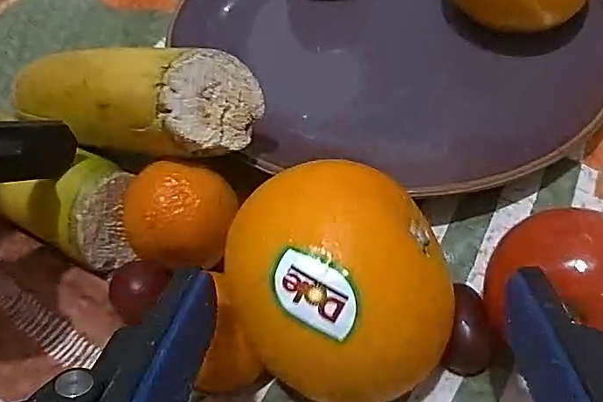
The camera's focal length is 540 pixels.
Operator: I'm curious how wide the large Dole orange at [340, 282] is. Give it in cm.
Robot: 4.8 cm
